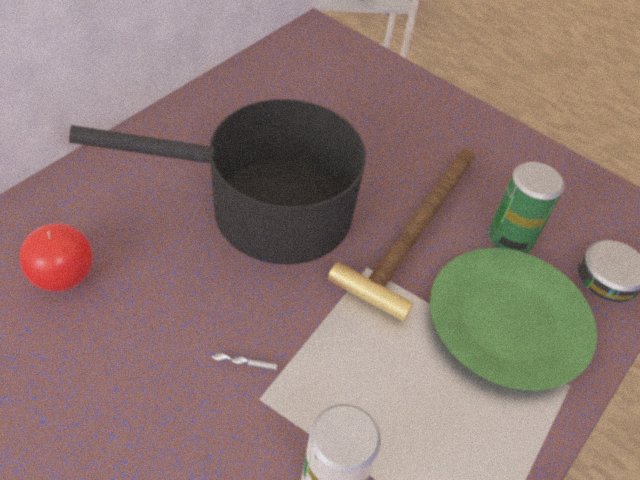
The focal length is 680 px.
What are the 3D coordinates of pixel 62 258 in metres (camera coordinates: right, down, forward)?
(-0.299, 0.021, 0.793)

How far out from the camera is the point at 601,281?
890 millimetres

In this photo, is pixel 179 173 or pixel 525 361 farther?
pixel 179 173

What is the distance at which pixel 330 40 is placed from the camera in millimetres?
1225

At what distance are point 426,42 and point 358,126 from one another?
4.853 feet

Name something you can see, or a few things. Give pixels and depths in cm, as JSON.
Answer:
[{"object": "hammer", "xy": [401, 247], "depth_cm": 90.3}, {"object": "plate", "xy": [513, 319], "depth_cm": 87.2}]

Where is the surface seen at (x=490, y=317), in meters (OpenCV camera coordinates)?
(0.217, 0.099, 0.871)

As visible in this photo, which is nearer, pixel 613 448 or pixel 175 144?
pixel 175 144

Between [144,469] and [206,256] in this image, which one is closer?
[144,469]

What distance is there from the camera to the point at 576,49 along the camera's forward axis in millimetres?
2490

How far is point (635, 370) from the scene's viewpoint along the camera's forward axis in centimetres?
164.9

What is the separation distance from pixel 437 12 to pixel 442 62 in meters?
0.31

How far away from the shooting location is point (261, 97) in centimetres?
110.9

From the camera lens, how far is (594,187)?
104.6cm

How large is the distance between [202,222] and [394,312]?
0.29 m

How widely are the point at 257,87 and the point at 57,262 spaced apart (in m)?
0.48

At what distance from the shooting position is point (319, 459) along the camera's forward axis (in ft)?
2.03

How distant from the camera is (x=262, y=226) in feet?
2.76
